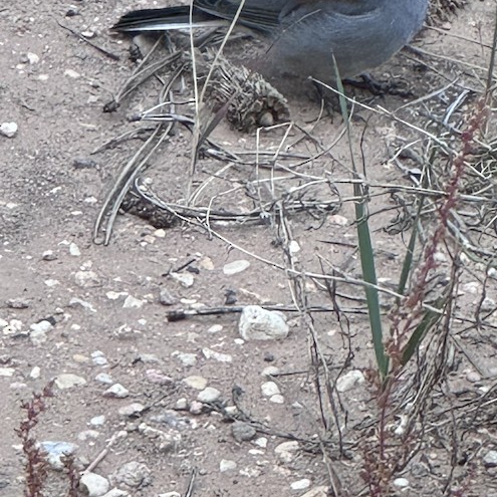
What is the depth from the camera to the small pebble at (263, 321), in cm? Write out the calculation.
Edges: (238, 326), (289, 326)
Actual size across the line of sight ≈ 10.5 cm
Size in pixels = 289 − 238 = 51 px
Focal length ≈ 1580 px
Depth = focal length × actual size ÷ size in pixels = 1580 × 10.5 ÷ 51 = 325.3 cm
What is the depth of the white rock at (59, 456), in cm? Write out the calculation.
Edges: (39, 447), (76, 447)
Actual size across the line of sight ≈ 6.9 cm
Size in pixels = 76 − 39 = 37 px
Depth = focal length × actual size ÷ size in pixels = 1580 × 6.9 ÷ 37 = 294.6 cm
